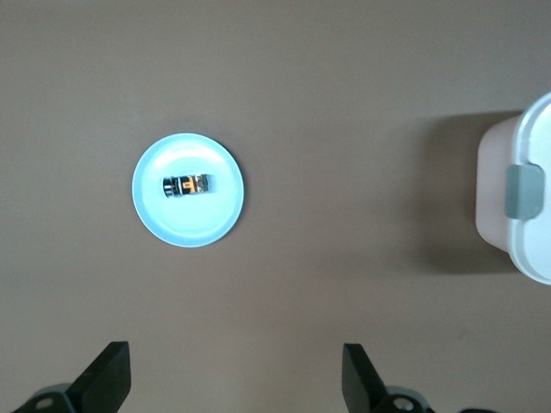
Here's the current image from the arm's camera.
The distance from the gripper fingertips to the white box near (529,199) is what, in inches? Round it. 17 in
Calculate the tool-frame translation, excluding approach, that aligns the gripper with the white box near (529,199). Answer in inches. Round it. right 13 in and up 3 in
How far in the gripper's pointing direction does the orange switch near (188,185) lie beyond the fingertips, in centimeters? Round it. 41 cm
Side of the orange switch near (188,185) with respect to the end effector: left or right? left
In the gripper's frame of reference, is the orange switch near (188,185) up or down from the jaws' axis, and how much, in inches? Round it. up 4 in
